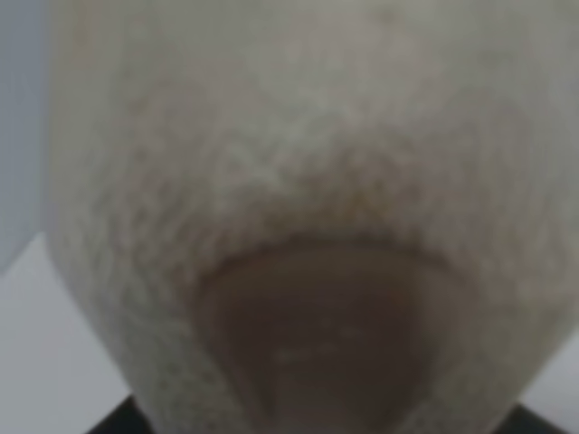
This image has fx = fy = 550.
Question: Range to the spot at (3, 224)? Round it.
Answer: 23 cm

